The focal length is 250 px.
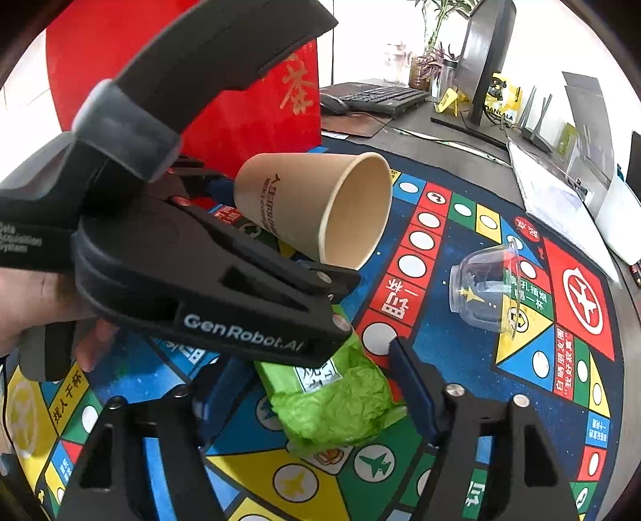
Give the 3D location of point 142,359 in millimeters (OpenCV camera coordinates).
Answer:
(-105, 49, 116)

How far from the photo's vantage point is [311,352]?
0.241 feet

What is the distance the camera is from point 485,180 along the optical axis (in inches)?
9.84

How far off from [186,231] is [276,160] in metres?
0.091

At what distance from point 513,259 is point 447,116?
0.535m

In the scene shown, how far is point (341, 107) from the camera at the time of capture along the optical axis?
1.222 ft

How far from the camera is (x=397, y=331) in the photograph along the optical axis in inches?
5.12

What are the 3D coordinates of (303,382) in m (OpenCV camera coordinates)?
(-0.006, 0.044, 0.097)

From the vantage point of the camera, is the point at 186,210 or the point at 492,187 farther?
the point at 492,187

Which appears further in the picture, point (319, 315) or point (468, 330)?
point (468, 330)

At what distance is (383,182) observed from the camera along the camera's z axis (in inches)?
5.39

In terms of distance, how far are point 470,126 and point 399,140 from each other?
0.897ft

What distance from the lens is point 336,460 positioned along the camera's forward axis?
8.9cm

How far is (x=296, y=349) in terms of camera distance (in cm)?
7.0

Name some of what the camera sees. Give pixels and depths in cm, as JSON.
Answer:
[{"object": "crumpled green packet", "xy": [336, 396], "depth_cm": 9.2}]

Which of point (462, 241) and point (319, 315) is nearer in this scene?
point (319, 315)

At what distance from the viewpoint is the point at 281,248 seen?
168 mm

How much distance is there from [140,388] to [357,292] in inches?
5.69
